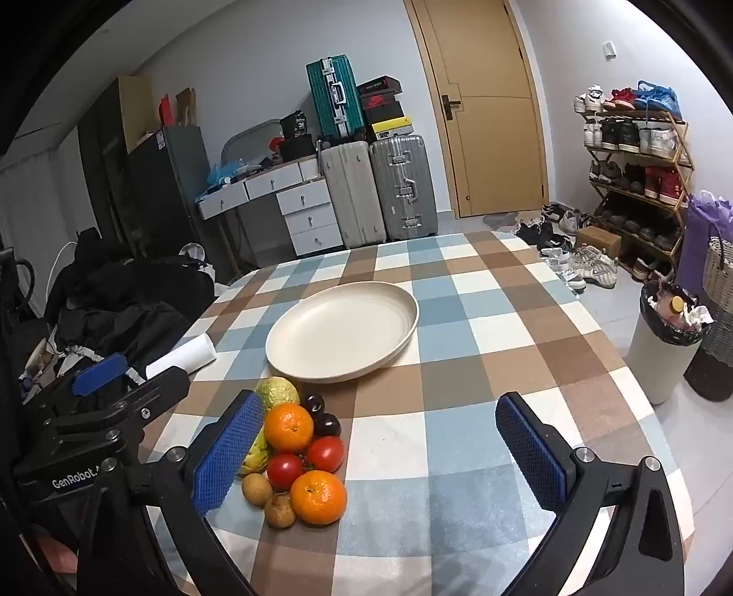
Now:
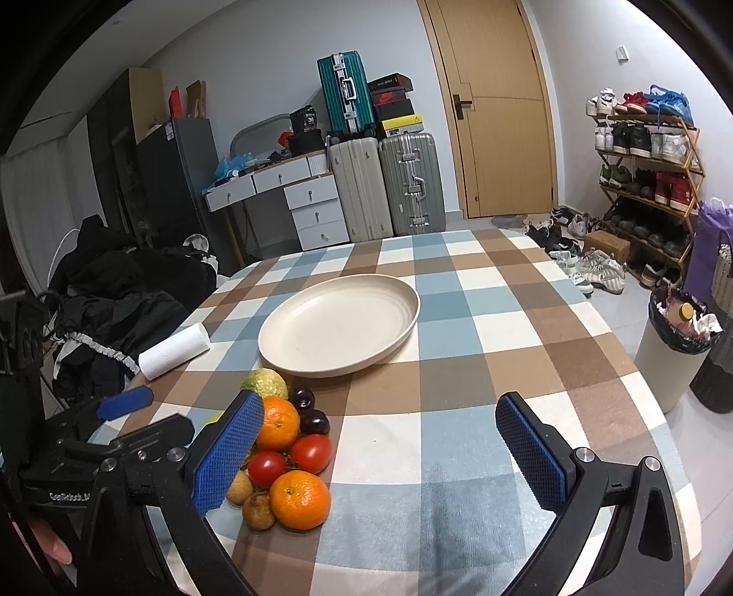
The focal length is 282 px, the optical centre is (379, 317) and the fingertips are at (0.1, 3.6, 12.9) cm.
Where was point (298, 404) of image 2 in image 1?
[309, 409]
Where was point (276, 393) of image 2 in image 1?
[289, 399]
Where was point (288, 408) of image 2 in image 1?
[302, 413]
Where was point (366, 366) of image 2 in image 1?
[371, 370]
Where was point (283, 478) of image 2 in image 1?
[303, 478]
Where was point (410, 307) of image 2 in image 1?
[409, 312]
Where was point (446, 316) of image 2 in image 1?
[444, 320]
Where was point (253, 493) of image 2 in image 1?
[273, 494]
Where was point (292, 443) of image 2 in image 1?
[308, 445]
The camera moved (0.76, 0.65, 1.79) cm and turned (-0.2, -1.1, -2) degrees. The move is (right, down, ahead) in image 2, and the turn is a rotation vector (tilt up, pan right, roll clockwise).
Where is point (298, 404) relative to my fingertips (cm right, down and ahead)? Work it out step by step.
In image 1: (309, 409)
Lens distortion: small
With the camera's turn undone = (309, 409) rotated by (0.2, 1.1, 2) degrees = (312, 405)
Disparity in x = 312 - 298 = 14 px
Pixels from centre = 312 - 379 = -67 px
Depth = (focal length * move right - pixels from centre * move ahead) / disparity = (282 * 0.76 - (-67) * 1.79) / 14 = (214.32 - (-119.93)) / 14 = 334.25 / 14 = 23.9 cm
Right of the camera ~ -7.4 cm
Down from the camera ~ 7.9 cm
Offset = (right, down, depth) - fingertips = (-7.4, 7.9, 23.9) - (0.1, 3.6, 12.9) = (-7.5, 4.3, 11.0) cm
Is that point where the fingertips would close? no
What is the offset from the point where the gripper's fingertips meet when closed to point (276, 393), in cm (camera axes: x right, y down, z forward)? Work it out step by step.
In image 1: (289, 399)
Lens distortion: too large to triangulate
Depth ~ 22.0 cm
Right of the camera ~ -8.7 cm
Down from the camera ~ 6.4 cm
Offset = (right, down, depth) - fingertips = (-8.7, 6.4, 22.0) - (0.1, 3.6, 12.9) = (-8.8, 2.8, 9.1) cm
Is that point where the fingertips would close? no
